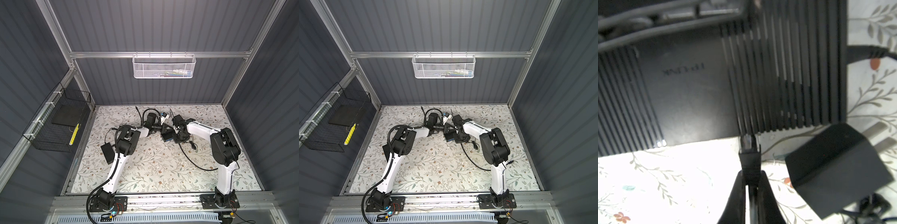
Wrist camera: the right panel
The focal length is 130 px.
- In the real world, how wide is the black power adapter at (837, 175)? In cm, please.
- around 4.9 cm
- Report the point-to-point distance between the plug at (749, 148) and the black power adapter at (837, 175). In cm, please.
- around 5.5 cm
